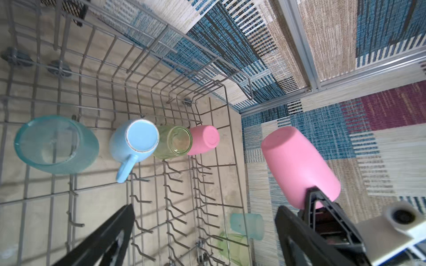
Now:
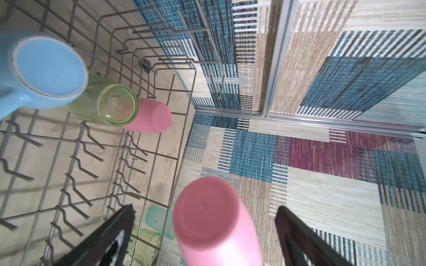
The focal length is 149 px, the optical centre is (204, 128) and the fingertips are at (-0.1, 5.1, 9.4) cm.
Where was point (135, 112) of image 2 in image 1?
[190, 140]
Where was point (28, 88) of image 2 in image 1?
[136, 151]
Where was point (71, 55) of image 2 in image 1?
[147, 124]
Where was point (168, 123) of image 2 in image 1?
[218, 138]
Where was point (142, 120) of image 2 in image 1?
[198, 143]
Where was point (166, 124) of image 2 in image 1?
[216, 139]
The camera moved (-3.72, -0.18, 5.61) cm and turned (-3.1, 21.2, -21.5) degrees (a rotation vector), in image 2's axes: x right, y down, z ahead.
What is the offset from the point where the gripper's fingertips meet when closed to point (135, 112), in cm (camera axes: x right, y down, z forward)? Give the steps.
Match in image 1: (190, 140)
Lens distortion: small
Without the rotation = (190, 140) rotated by (3.1, -21.2, 21.5) degrees = (129, 115)
Shift in x = 129 − 135 = -6 px, too small to triangulate
Depth ≈ 25.9 cm
Right of the camera ≈ -12.0 cm
Down from the camera ≈ -2.6 cm
From the fingertips = (right, down, depth) − fingertips = (-12.0, -2.6, 25.9) − (-0.1, 5.1, 9.4) = (-11.9, -7.7, 16.5) cm
Between the fingers? no
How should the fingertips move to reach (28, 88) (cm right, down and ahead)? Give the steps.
Match in image 1: (136, 151)
Lens distortion: small, but non-square pixels can throw off triangulation
Depth ≈ 13.6 cm
Right of the camera ≈ -16.1 cm
Down from the camera ≈ -3.4 cm
From the fingertips = (right, down, depth) − fingertips = (-16.1, -3.4, 13.6) − (-0.1, 5.1, 9.4) = (-16.0, -8.5, 4.2) cm
Between the fingers? no
